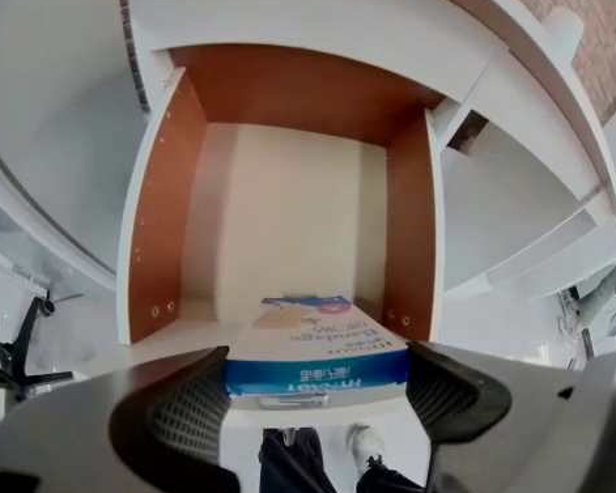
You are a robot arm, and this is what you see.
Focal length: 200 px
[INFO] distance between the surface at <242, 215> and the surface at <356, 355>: 0.207 m
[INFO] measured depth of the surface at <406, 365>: 0.067 m
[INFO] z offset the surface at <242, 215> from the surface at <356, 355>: 0.164 m
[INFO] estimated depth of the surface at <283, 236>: 0.237 m
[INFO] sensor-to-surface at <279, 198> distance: 0.240 m
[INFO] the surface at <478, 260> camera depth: 0.464 m
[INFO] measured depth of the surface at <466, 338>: 0.612 m
